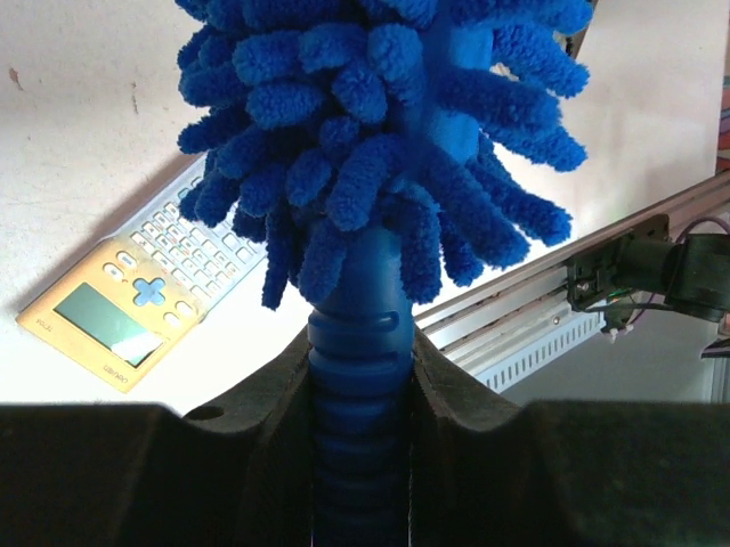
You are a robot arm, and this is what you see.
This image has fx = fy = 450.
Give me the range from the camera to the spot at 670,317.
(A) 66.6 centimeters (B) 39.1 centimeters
A
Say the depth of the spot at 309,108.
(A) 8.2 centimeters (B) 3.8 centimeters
A
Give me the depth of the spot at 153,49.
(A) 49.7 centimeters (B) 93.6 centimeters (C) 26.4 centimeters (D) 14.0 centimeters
C
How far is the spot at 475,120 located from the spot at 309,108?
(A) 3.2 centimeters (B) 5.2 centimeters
A
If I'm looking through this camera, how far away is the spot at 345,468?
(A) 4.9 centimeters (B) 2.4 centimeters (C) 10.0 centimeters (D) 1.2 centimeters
C
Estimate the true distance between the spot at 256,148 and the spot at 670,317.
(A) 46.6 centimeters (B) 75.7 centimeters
B
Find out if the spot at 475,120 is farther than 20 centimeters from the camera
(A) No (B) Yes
A
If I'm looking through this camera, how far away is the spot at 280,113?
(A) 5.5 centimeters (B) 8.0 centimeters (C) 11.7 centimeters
B
